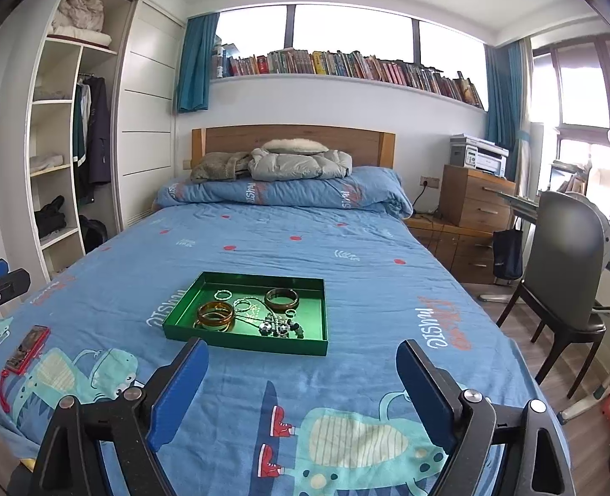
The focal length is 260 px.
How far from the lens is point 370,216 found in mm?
1421

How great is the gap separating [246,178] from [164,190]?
0.541 m

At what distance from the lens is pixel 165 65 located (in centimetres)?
149.4

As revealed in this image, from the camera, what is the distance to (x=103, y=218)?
1.398 meters

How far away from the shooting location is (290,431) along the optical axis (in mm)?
277

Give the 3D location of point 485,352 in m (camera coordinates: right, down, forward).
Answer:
(0.371, 0.204, 0.406)

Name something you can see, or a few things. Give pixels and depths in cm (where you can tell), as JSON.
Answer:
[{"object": "grey chair", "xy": [566, 254]}, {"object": "red case", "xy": [27, 349]}, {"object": "amber bangle", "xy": [215, 312]}, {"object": "green tray", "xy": [178, 318], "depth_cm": 46.8}, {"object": "dark brown bangle", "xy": [282, 298]}]

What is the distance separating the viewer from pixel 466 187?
4.948ft

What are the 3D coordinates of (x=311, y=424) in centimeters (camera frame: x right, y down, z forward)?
(0.9, 23.4, 28.9)

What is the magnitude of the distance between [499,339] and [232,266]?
0.725m

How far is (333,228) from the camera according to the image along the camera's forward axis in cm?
111.5

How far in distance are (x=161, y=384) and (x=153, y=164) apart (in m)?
2.081

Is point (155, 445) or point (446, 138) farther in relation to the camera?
point (446, 138)

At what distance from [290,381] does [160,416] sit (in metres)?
0.333

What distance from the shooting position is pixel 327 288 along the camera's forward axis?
2.099 ft

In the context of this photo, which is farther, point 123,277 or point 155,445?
point 123,277

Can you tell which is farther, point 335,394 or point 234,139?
point 234,139

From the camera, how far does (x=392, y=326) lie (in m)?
0.496
